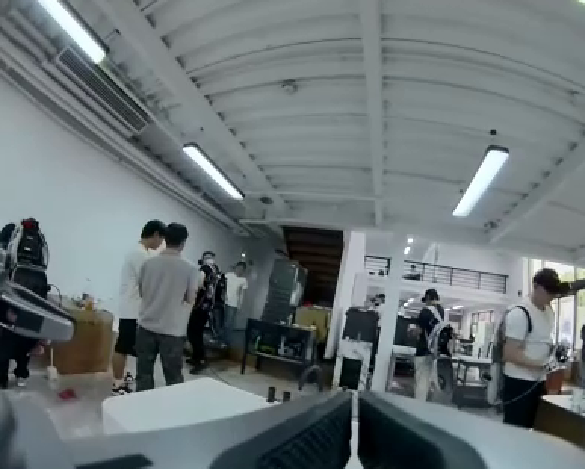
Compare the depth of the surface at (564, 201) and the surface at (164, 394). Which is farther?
surface at (564, 201)
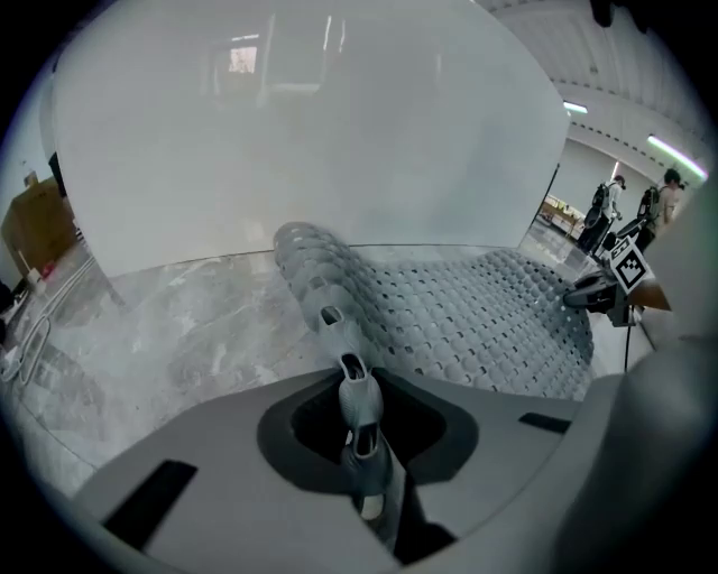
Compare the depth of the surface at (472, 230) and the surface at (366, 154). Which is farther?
surface at (472, 230)
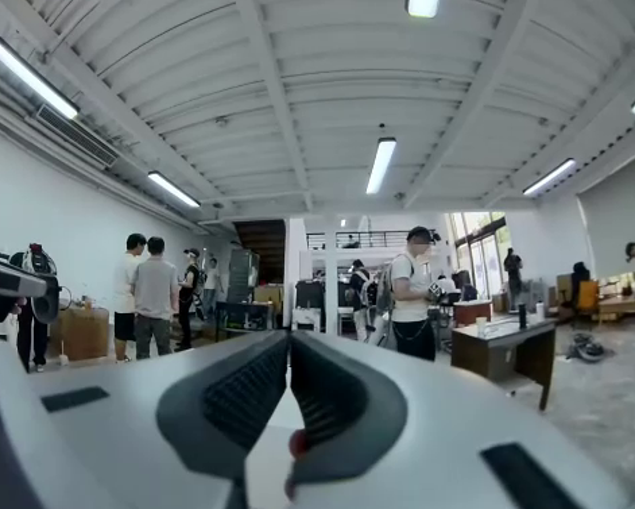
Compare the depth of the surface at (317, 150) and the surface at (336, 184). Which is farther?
surface at (336, 184)
